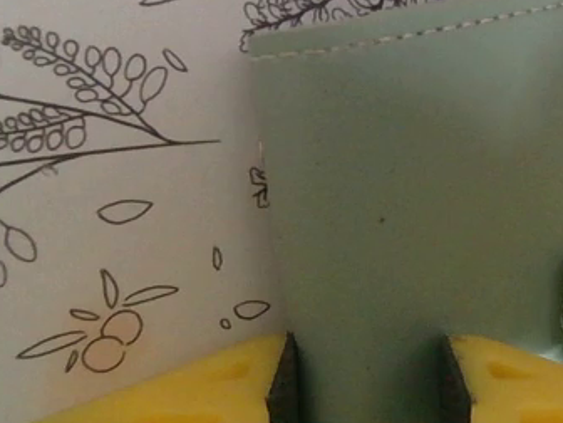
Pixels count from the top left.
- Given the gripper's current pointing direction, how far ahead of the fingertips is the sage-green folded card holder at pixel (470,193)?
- Roughly 0.7 cm.
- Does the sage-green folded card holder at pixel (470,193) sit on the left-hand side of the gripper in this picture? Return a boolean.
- False
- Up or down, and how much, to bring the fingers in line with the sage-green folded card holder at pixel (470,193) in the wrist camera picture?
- 2.4 cm up.
